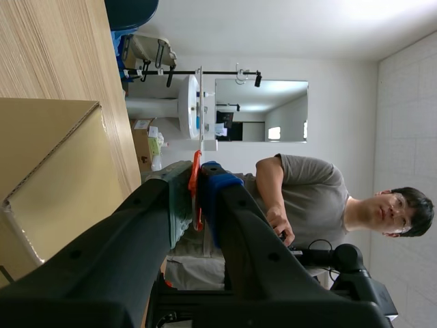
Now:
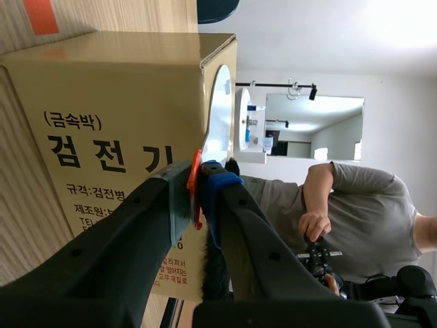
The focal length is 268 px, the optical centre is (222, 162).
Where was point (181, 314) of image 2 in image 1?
out of view
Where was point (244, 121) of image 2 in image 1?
[193, 108]
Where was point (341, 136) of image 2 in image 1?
[289, 118]
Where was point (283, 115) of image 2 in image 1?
[235, 98]
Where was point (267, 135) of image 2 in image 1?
[218, 120]
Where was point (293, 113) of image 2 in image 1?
[245, 95]
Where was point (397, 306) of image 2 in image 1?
[334, 281]
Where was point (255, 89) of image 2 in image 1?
[202, 76]
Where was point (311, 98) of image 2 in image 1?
[257, 85]
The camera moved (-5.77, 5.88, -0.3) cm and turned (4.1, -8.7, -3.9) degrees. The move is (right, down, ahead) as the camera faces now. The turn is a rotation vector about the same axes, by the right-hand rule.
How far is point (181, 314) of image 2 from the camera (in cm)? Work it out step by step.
Match in image 1: out of view, so can't triangulate
Estimated depth ~ 52.0 cm
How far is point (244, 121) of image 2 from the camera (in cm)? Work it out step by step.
Match in image 1: (193, 108)
Lens distortion: small
Corrected for the turn = (193, 108) rotated by (-4.1, 8.7, 3.9) degrees = (237, 127)
Parallax in x = 237 - 244 = -7 px, too small to triangulate
Estimated depth ~ 227.3 cm
